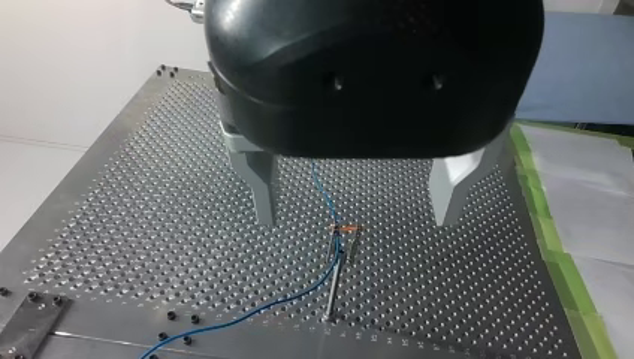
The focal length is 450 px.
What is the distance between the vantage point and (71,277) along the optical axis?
1.971 feet

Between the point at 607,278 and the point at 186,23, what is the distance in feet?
4.483

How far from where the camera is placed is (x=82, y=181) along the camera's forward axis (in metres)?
0.745

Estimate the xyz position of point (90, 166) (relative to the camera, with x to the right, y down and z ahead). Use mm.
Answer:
(-394, -46, 776)

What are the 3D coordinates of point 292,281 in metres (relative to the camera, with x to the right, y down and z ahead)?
(-0.042, 0.123, 0.635)

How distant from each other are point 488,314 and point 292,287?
273 mm

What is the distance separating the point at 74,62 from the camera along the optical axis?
1.624m

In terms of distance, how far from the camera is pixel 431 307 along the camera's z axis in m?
0.630

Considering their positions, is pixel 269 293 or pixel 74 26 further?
pixel 74 26

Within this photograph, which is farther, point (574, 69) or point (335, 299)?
point (574, 69)

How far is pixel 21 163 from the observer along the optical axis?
1.804m

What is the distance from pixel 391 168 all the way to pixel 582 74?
2.180 ft

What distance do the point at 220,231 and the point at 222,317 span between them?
6.17 inches

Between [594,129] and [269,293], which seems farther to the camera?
[594,129]

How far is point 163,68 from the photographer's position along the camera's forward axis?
108.3 centimetres

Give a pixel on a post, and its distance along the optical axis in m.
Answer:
[332,289], 0.565 m

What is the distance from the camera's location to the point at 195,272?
62.8 centimetres

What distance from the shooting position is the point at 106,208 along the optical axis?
70.6 centimetres
